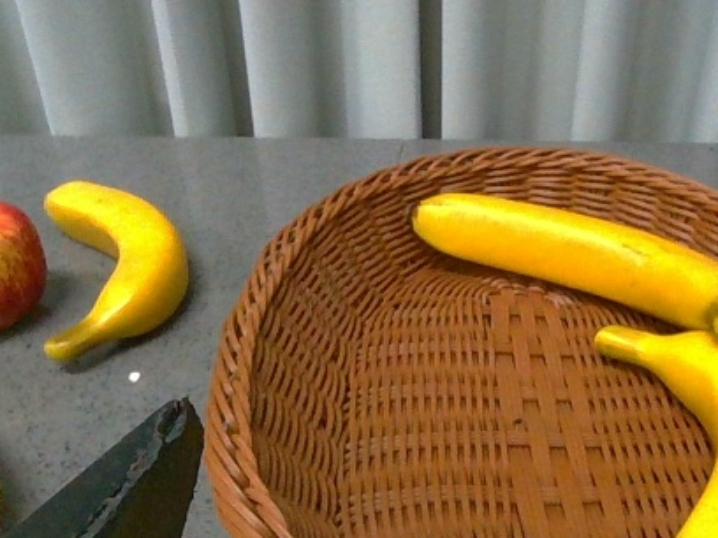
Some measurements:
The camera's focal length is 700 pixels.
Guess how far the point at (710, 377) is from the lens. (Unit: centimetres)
28.4

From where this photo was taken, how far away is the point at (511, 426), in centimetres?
30.3

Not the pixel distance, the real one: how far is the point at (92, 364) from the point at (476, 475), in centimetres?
21.1

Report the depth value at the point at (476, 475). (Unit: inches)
11.0

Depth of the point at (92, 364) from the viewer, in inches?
14.7

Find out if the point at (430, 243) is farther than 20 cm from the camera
yes

